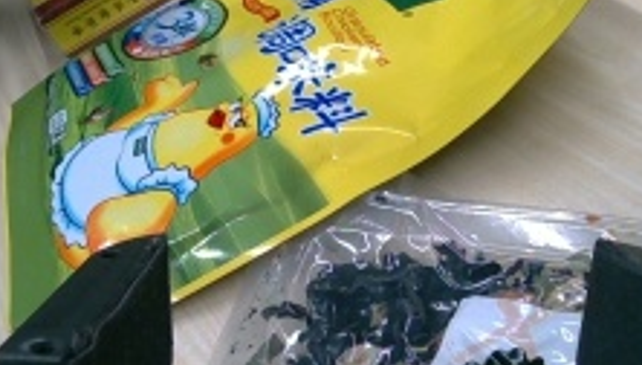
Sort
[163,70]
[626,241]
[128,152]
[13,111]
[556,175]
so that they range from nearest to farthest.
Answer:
[626,241]
[556,175]
[128,152]
[163,70]
[13,111]

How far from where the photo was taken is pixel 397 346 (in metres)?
0.141

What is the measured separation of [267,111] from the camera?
190mm

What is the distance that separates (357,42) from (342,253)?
7.4cm

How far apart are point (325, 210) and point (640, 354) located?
0.098 meters

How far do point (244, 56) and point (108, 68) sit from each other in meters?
0.059

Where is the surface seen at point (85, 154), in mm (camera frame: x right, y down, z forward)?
(-77, -9, 206)

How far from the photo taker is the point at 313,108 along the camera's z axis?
18.8 centimetres

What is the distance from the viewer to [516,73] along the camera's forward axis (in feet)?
0.539

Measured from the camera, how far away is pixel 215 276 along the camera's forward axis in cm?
17.5

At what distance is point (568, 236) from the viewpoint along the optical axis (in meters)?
0.149

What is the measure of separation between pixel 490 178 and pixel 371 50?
55mm

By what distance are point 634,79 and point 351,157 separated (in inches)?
3.37

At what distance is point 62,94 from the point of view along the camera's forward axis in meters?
0.239

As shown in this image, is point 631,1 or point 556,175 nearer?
point 556,175

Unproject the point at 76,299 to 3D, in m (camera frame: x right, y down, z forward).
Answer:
(-0.030, 0.014, 0.075)

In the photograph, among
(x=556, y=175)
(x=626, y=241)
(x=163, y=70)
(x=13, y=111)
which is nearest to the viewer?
(x=626, y=241)

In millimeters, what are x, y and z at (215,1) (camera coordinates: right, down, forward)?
(-42, -71, 253)

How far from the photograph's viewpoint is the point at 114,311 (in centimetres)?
7.3

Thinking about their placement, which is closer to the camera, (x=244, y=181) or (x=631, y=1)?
(x=244, y=181)

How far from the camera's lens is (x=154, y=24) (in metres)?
0.251

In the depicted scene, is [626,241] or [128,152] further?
[128,152]
